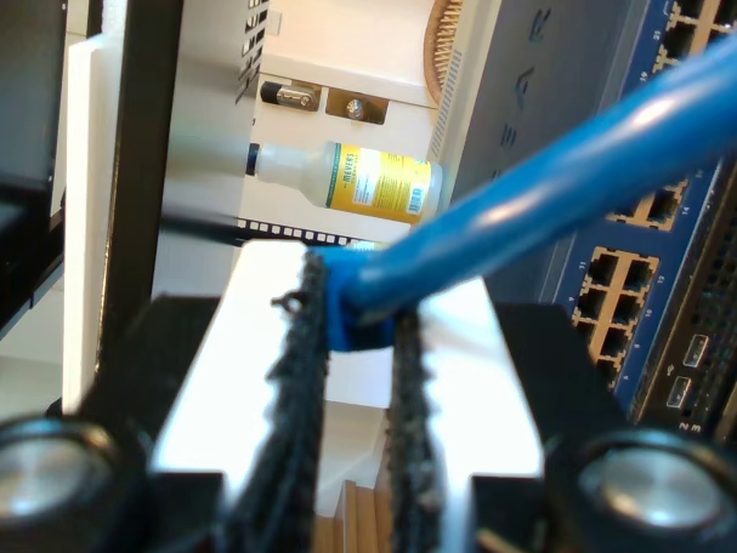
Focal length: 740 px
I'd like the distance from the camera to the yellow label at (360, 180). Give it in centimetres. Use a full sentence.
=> From where the picture was taken, the yellow label at (360, 180) is about 72.7 cm away.
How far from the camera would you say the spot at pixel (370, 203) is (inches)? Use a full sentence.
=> Measured from the camera, the spot at pixel (370, 203) is 29.1 in away.
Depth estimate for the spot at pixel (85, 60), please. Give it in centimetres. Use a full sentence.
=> The camera is separated from the spot at pixel (85, 60) by 24.8 cm.
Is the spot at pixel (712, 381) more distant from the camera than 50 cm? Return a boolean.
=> False
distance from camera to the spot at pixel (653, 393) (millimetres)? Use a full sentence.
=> The distance from the camera to the spot at pixel (653, 393) is 289 mm.
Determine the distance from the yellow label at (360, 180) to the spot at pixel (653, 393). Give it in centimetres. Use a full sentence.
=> The vector from the yellow label at (360, 180) to the spot at pixel (653, 393) has a length of 47.6 cm.
